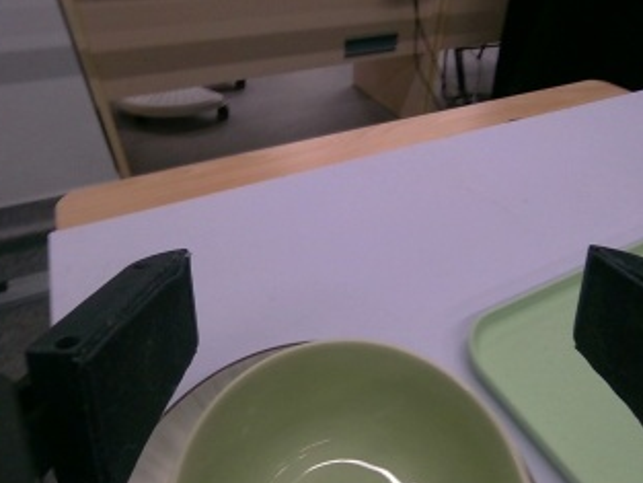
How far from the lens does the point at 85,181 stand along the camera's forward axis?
1.297m

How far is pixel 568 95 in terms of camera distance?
0.639 m

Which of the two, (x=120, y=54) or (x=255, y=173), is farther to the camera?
(x=120, y=54)

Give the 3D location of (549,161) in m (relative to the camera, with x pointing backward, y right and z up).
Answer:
(-0.462, 0.242, 0.085)

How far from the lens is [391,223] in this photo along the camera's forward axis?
1.240 ft

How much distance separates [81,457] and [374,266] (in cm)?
28.6

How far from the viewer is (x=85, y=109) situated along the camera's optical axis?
46.85 inches

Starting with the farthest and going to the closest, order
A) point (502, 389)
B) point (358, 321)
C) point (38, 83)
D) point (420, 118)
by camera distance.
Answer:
point (38, 83) → point (420, 118) → point (358, 321) → point (502, 389)

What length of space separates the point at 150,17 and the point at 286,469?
4.126 ft

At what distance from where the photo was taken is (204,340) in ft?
0.932

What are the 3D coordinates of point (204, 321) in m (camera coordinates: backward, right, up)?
(-0.296, -0.076, -0.053)

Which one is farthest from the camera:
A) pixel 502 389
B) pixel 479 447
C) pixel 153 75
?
pixel 153 75

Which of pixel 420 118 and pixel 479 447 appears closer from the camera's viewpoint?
pixel 479 447

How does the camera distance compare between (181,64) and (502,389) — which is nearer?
(502,389)

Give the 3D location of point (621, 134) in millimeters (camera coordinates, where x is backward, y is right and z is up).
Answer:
(-511, 356, 127)

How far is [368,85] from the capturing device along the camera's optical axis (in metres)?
1.990

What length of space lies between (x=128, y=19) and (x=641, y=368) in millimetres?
1348

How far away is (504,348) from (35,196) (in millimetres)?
1353

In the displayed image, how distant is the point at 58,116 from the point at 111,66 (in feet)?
0.618

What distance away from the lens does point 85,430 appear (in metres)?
0.061

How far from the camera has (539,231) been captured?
370mm

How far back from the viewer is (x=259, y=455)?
20.6 cm

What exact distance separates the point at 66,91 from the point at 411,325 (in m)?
1.189
